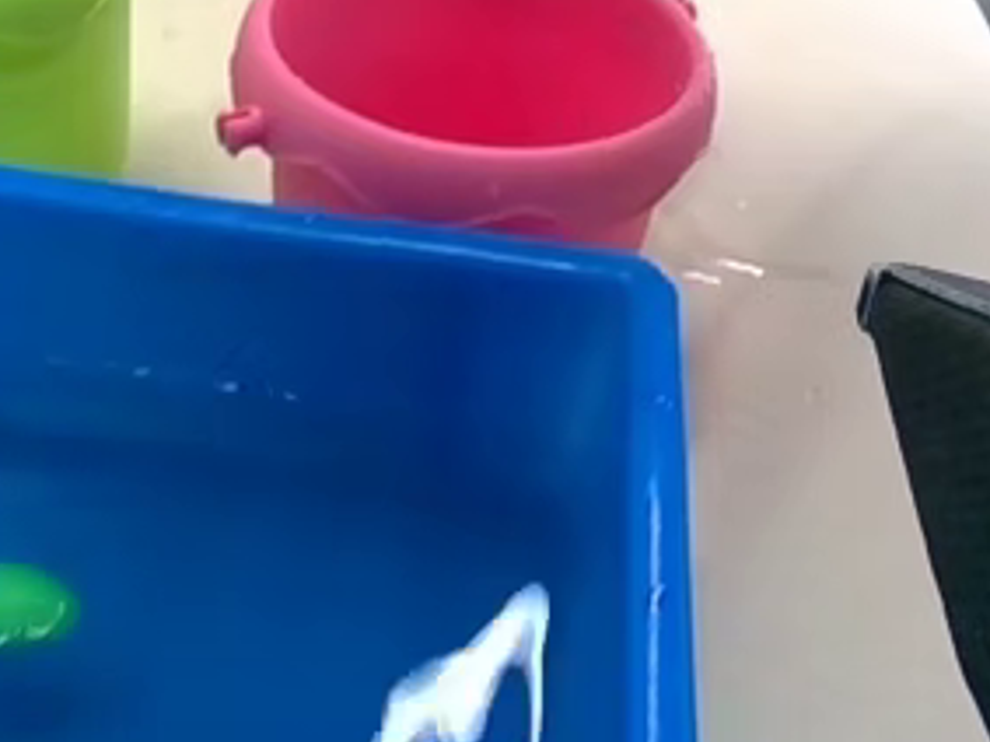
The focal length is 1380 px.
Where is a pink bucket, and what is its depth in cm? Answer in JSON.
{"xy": [508, 71], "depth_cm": 36.8}
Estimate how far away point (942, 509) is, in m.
0.086
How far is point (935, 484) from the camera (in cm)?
8.7
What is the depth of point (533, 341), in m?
0.272
